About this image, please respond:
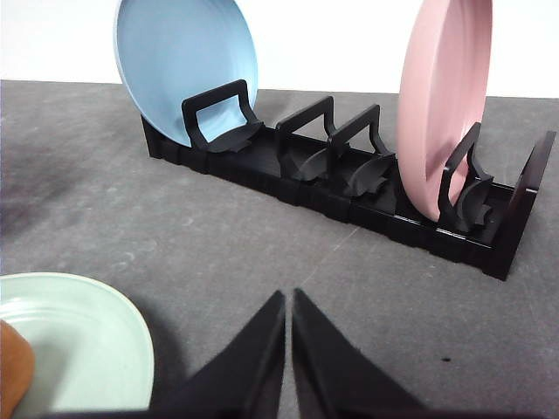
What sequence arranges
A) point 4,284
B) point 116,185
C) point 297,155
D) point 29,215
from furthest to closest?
point 297,155
point 116,185
point 29,215
point 4,284

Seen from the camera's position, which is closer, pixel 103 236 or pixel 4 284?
pixel 4 284

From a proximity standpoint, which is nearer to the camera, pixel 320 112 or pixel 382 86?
pixel 320 112

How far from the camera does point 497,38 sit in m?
0.61

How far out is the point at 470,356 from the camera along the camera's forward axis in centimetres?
24.5

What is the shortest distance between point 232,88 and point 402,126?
0.897ft

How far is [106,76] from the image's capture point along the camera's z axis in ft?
2.50

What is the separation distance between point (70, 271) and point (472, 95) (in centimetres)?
39.6

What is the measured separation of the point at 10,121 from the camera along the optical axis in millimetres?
591

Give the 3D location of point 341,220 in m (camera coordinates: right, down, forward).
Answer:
(0.050, 0.011, 0.366)

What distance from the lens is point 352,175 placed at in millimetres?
382

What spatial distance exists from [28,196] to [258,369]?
1.390ft

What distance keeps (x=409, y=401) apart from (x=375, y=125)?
14.65 inches

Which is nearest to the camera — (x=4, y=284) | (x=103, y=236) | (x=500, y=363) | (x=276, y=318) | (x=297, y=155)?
(x=276, y=318)

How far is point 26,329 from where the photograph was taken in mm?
259

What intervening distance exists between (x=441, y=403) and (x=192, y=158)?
1.125 feet

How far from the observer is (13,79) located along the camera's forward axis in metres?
0.80

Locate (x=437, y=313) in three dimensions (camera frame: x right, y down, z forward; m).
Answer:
(0.104, 0.073, 0.274)

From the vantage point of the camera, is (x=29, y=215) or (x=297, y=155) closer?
(x=29, y=215)

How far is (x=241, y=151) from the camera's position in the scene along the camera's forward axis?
47.8 cm

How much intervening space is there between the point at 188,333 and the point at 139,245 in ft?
0.37

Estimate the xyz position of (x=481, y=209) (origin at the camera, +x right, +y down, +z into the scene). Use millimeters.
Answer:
(173, 1, 352)

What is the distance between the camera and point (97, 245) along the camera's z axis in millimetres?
340
